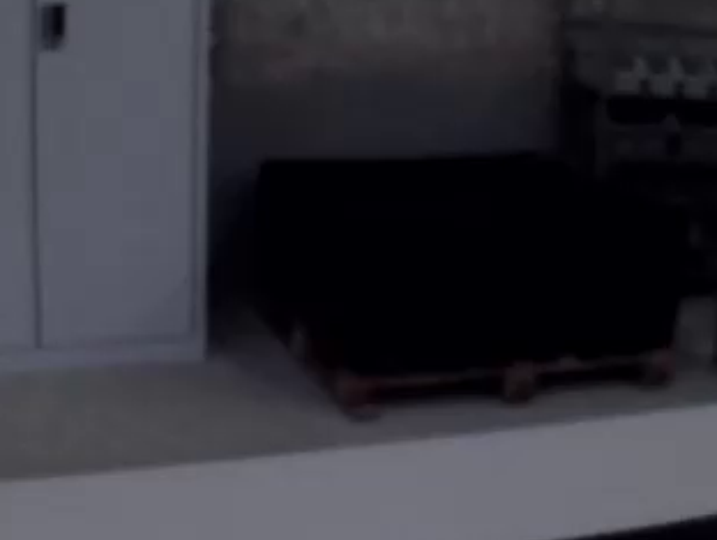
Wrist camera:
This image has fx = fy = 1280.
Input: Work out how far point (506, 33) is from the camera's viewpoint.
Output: roughly 14.3 ft
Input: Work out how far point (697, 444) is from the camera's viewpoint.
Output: roughly 4.3 ft
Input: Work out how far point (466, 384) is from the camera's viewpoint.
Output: roughly 12.0 ft
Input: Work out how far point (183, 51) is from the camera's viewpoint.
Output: roughly 12.0 ft
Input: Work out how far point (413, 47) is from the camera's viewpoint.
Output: roughly 14.1 ft
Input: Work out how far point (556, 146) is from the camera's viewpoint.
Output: roughly 14.9 ft
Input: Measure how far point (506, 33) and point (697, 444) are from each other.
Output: roughly 10.6 ft
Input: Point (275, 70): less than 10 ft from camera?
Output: no
